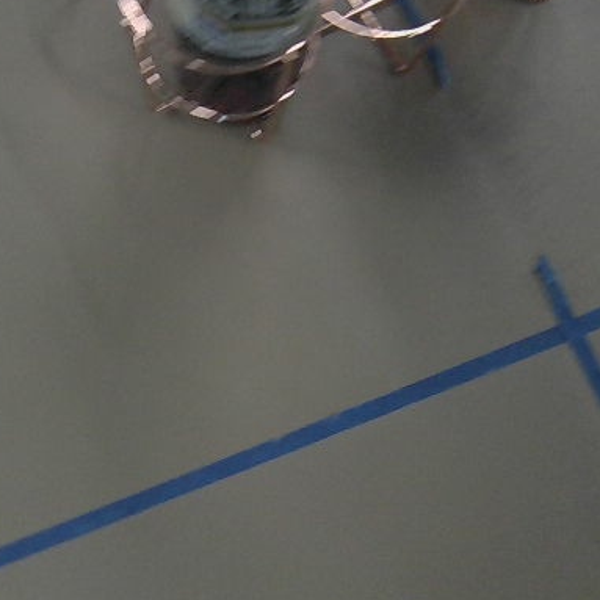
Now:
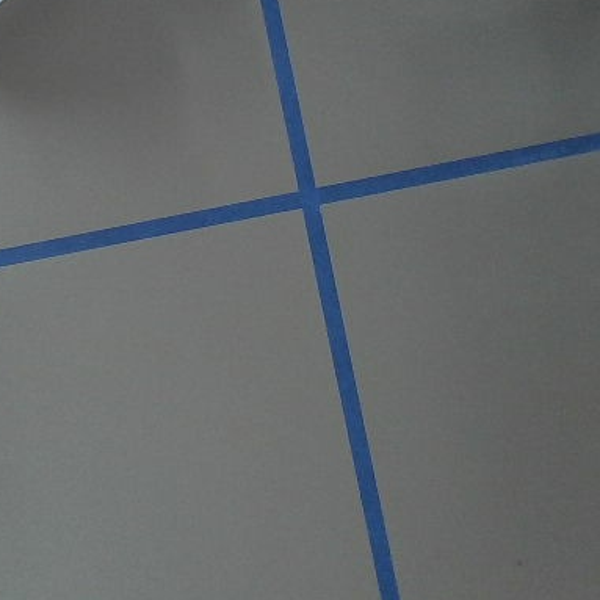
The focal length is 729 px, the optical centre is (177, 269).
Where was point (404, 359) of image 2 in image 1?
out of view
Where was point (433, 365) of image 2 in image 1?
out of view
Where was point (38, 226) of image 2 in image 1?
out of view
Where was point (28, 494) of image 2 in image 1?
out of view
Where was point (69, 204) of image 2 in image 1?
out of view
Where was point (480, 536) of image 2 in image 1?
out of view
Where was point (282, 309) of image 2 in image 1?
out of view
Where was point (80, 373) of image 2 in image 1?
out of view
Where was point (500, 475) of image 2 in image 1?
out of view
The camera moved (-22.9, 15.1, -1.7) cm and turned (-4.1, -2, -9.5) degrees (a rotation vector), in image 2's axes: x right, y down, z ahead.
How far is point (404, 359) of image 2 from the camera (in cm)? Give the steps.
In image 1: out of view, so can't triangulate
Depth ≈ 40.6 cm
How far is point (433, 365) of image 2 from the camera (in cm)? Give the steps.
In image 1: out of view, so can't triangulate
Depth ≈ 40.5 cm
